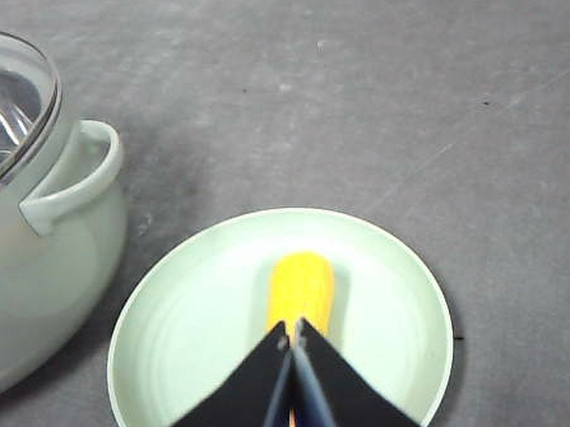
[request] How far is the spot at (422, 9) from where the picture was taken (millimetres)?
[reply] 627
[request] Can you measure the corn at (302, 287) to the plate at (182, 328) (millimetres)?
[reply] 87
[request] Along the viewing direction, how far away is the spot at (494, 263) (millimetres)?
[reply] 379
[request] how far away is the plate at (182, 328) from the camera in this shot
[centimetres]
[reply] 37
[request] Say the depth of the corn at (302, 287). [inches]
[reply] 13
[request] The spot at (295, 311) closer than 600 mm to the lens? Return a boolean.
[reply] True
